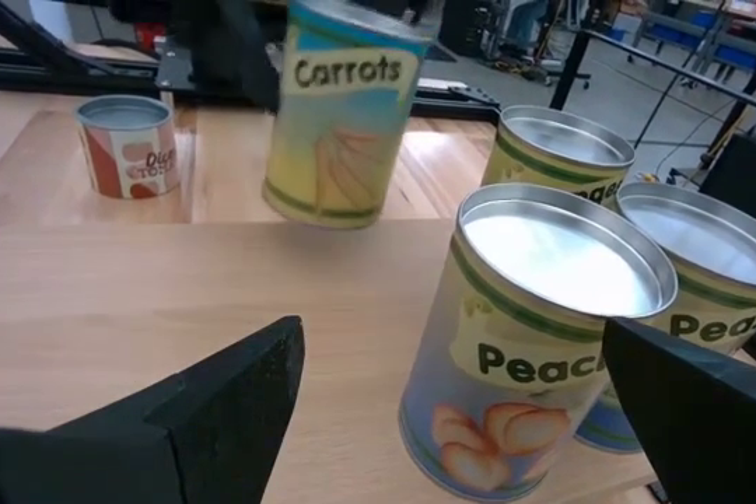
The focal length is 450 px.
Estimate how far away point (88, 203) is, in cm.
33.1
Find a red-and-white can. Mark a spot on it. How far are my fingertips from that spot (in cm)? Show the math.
Where the fingertips would meet: pixel (463, 331), depth ≈ 10.9 cm
Red-and-white can: pixel (126, 144), depth ≈ 32.0 cm
Ahead = object depth − fingertip depth = 32.0 − 10.9 = 21.1 cm
Right of the fingertips ≈ -21.9 cm
Down from the fingertips ≈ -9.7 cm
Total distance = √(ahead² + right² + down²) = √(21.1² + (-21.9)² + (-9.7)²) = 31.9 cm
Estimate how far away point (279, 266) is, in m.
0.256
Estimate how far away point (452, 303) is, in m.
0.129
